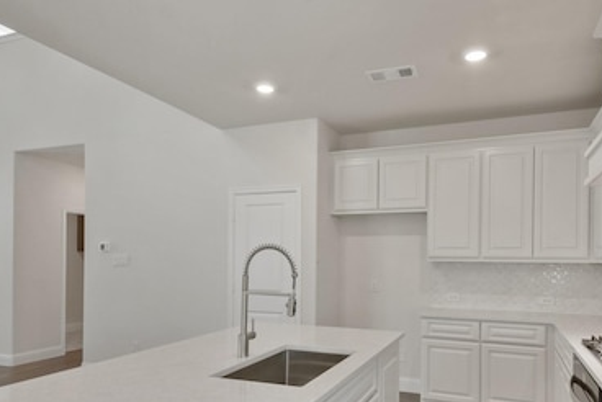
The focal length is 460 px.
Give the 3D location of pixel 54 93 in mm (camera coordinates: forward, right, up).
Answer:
(6087, -3038, 1287)

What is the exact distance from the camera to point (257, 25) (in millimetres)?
2877

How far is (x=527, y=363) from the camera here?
3.50 metres

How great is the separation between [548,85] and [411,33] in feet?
4.91

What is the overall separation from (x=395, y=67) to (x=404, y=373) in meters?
2.98

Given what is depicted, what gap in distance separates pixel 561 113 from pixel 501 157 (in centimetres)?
80

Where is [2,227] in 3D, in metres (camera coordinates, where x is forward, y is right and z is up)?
(6.12, -3.82, -0.38)

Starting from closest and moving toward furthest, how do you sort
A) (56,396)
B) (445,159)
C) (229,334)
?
1. (56,396)
2. (229,334)
3. (445,159)

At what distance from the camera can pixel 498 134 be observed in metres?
4.55

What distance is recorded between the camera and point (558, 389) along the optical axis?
10.2 feet

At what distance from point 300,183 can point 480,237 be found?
1.76 meters

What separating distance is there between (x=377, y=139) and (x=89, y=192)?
136 inches

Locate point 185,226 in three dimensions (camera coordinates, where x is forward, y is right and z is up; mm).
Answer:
(5126, -1251, -302)

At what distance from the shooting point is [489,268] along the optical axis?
4.28 metres

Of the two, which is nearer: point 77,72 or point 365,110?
point 365,110

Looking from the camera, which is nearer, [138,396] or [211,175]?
[138,396]

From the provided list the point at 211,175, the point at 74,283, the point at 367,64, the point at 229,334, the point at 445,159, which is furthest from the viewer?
the point at 74,283

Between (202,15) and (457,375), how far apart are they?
330 centimetres

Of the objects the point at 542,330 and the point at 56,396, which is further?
the point at 542,330

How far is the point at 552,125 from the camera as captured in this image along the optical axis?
4321 millimetres

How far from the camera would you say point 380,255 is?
482 centimetres

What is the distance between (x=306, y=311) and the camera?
4.38m

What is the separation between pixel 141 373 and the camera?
1.86 m
